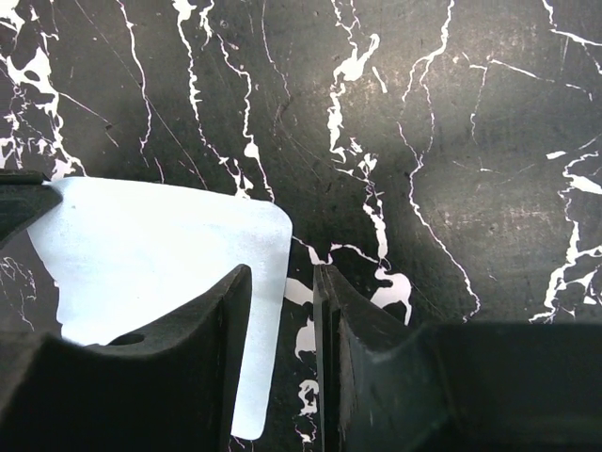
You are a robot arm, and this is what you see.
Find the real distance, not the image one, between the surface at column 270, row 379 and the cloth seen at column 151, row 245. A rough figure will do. 10 cm.
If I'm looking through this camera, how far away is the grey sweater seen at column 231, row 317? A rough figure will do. Not visible.
